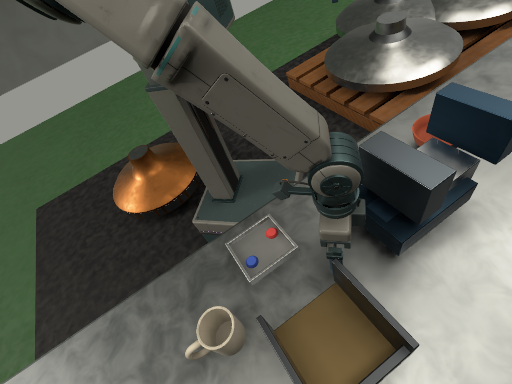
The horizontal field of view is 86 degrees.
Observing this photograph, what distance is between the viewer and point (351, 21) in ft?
7.185

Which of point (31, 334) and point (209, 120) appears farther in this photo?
point (31, 334)

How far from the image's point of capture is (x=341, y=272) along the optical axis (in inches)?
16.53

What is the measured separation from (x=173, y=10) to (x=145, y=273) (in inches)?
63.06

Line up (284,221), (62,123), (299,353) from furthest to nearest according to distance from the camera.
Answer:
(62,123)
(284,221)
(299,353)

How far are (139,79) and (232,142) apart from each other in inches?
81.48

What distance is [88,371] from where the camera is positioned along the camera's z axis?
1.706ft

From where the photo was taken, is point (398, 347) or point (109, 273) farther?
point (109, 273)

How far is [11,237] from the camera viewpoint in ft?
6.965

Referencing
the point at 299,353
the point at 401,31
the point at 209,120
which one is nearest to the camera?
the point at 299,353

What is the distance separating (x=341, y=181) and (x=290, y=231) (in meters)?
0.273

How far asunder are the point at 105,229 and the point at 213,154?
1183mm

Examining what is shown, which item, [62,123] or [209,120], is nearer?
[209,120]

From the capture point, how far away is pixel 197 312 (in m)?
0.536

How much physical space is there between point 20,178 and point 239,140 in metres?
2.233

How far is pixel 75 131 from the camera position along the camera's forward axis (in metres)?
2.975

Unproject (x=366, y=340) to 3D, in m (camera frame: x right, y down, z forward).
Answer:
(0.171, 0.230, 0.425)

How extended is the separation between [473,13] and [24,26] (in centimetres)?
568.8

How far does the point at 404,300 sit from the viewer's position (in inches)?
17.99

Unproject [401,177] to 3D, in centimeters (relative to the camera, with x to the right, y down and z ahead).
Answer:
(21.3, -2.1, 40.2)

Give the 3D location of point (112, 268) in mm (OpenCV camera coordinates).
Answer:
(-874, 466, 1669)

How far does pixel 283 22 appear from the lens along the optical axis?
10.992 ft

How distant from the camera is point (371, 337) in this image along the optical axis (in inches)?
16.76
